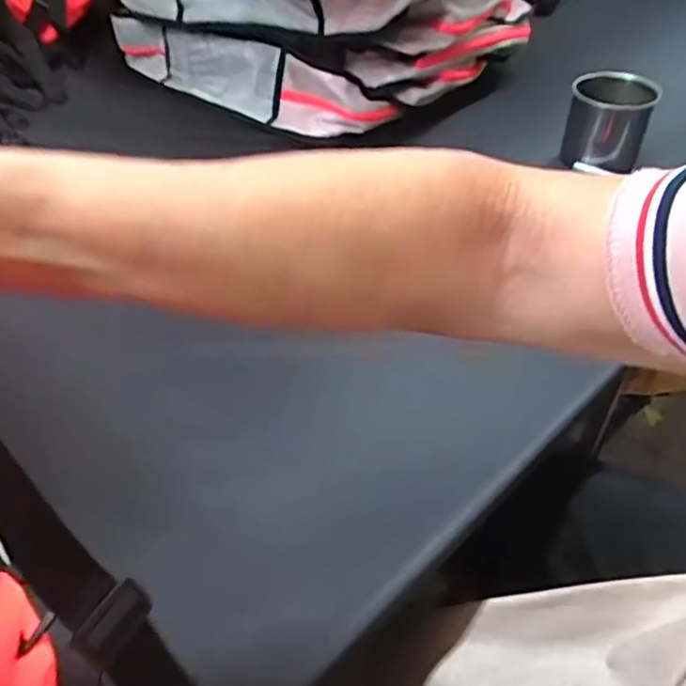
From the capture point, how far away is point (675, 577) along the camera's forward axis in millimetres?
487

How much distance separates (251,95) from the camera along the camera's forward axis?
0.944 m

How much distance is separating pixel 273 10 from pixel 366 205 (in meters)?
0.719

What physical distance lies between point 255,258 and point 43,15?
3.382ft

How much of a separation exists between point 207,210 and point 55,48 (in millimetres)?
1019

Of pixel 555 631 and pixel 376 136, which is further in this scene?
pixel 376 136

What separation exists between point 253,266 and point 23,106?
0.896 meters

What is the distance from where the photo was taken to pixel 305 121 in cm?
89.4

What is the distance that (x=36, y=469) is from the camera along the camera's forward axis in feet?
1.640

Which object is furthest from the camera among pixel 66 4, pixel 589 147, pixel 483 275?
pixel 66 4

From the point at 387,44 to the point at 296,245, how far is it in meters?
0.665

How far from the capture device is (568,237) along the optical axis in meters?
0.260

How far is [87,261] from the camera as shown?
0.251 m

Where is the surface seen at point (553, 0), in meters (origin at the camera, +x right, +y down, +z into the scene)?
(0.442, -0.718, 1.323)

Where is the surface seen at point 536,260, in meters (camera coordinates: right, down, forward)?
(0.083, -0.035, 0.272)

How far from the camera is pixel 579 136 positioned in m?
0.785

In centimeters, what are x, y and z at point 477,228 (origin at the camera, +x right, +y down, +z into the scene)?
(5.8, -4.9, 27.2)

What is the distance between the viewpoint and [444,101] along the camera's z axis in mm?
915

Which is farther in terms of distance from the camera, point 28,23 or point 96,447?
point 28,23

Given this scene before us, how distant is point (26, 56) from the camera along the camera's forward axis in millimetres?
1001

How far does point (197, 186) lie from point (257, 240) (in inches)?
1.21

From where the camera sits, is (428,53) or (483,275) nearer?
(483,275)

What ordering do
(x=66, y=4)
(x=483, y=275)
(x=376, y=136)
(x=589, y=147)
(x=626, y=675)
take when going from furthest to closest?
(x=66, y=4) > (x=376, y=136) > (x=589, y=147) > (x=626, y=675) > (x=483, y=275)
